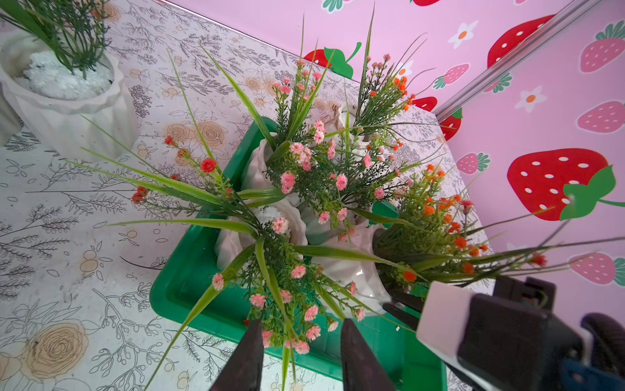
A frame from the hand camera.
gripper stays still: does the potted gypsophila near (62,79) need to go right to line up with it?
Yep
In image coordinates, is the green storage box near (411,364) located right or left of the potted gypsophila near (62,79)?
Right
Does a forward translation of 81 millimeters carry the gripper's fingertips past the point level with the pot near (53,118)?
Nope
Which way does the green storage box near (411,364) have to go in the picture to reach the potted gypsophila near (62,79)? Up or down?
Up
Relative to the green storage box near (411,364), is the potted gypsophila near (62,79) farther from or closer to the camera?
Closer
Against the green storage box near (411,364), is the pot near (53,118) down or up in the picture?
Up
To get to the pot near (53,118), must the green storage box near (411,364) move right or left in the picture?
Left
